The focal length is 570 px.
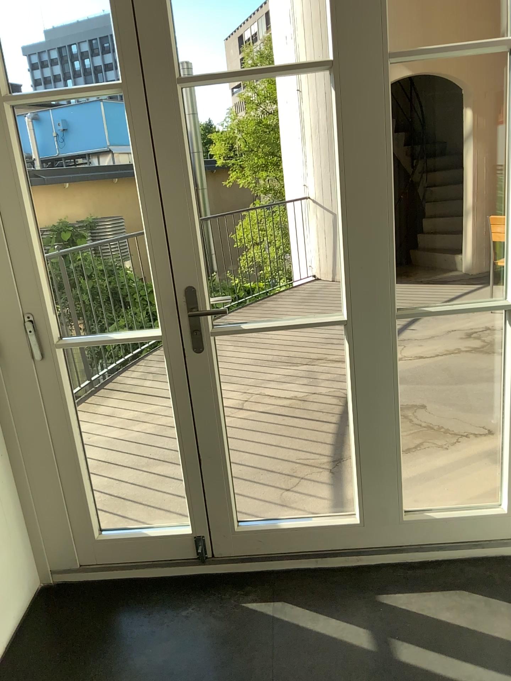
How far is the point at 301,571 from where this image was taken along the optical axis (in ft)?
6.99

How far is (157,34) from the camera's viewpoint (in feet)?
5.45

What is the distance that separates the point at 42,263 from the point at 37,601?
4.11ft

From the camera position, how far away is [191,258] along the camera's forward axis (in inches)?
72.6

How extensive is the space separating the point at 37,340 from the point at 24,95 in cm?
77

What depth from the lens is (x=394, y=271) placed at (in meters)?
1.90

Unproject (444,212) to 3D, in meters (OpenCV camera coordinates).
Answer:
(1.40, -0.93, 4.22)

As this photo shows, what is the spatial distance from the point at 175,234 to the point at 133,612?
1.33 meters

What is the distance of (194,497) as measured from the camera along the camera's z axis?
82.8 inches

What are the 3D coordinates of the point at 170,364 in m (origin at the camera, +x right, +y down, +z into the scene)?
(-0.30, 0.09, 1.96)

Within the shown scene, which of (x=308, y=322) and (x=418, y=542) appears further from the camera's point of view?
(x=418, y=542)

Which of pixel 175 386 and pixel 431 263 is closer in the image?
pixel 175 386

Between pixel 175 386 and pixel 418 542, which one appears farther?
pixel 418 542

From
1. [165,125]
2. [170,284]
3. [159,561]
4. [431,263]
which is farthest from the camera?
[431,263]

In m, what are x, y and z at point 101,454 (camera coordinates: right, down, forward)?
(-0.76, 0.57, 2.77)

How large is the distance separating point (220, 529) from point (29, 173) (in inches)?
67.6

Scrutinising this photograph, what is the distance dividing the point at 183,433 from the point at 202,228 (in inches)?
28.5

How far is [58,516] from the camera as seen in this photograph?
2.13m

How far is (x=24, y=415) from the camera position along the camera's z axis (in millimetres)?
2014

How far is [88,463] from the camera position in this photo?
2.17 metres

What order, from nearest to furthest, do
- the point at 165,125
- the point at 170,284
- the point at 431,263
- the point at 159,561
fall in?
the point at 165,125 < the point at 170,284 < the point at 159,561 < the point at 431,263

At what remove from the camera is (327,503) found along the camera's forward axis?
2648 mm

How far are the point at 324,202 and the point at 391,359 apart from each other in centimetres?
57
